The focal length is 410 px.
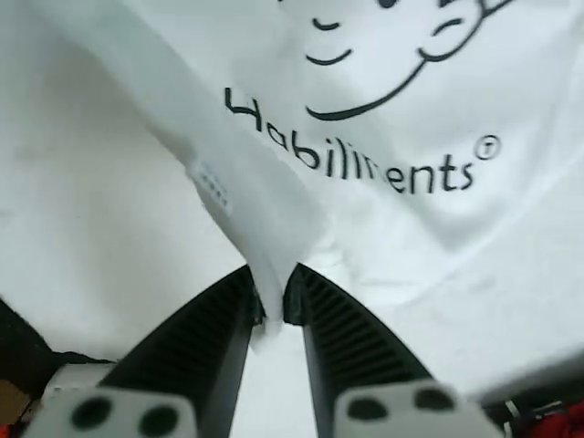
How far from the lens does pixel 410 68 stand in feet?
0.609

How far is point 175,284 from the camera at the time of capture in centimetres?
23.3

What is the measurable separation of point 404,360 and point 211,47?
0.152 meters

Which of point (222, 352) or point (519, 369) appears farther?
point (519, 369)

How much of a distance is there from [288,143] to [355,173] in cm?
3.6

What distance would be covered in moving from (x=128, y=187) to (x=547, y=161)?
20.8cm

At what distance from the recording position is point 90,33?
176mm

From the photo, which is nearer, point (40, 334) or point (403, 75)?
point (403, 75)

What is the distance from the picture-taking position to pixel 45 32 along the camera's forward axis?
0.176 meters

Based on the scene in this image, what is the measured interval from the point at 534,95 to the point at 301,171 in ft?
0.370

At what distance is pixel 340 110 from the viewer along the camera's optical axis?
19.3 centimetres

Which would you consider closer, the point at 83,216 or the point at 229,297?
the point at 229,297

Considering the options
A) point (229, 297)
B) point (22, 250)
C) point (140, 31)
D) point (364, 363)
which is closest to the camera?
point (364, 363)

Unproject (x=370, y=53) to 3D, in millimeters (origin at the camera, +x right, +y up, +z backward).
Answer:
(32, 74, -183)

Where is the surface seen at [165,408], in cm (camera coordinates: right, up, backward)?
(-2.3, -3.3, -7.3)

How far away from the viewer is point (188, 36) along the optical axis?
0.179 m

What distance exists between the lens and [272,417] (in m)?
0.279

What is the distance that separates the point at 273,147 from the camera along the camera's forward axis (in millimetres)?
198

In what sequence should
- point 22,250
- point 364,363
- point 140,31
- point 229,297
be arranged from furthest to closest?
1. point 22,250
2. point 140,31
3. point 229,297
4. point 364,363

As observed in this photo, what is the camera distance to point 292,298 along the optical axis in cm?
12.3

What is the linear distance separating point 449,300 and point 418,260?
0.114 feet

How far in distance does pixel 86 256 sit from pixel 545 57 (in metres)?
0.247

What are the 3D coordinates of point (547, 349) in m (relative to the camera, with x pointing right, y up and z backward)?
(0.153, -0.080, -0.254)
